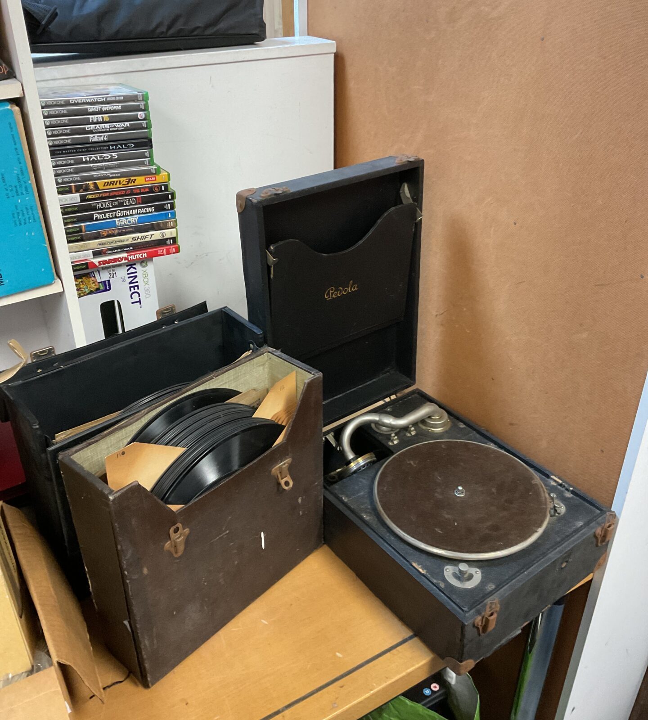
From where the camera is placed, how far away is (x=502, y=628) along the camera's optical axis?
88cm

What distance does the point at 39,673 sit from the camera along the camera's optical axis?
73 cm

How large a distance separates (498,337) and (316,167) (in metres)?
0.54

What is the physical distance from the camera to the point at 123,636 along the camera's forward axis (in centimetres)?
82

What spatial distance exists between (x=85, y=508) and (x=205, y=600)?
0.72 ft

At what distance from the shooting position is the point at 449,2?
102 centimetres

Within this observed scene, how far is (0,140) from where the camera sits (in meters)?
0.92

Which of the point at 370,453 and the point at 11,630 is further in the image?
the point at 370,453

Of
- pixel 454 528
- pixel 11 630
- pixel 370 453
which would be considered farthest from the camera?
pixel 370 453

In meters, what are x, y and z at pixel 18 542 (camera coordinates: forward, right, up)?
(0.88, -0.41, -0.24)

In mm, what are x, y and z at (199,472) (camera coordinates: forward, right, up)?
(813, -155, -140)

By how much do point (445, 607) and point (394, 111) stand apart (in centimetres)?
85

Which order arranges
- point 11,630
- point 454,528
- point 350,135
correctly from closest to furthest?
point 11,630 → point 454,528 → point 350,135

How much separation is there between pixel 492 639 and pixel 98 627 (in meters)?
0.55

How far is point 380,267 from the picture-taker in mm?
1150

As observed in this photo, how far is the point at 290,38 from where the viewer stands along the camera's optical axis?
1.35 metres

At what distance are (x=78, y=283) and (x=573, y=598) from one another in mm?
1032

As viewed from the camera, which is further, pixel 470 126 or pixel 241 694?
pixel 470 126

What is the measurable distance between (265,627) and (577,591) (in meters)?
0.55

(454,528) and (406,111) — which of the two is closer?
(454,528)

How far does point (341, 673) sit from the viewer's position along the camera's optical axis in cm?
86

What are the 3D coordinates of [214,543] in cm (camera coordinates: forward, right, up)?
(83, -14, -23)

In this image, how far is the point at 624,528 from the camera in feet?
3.35
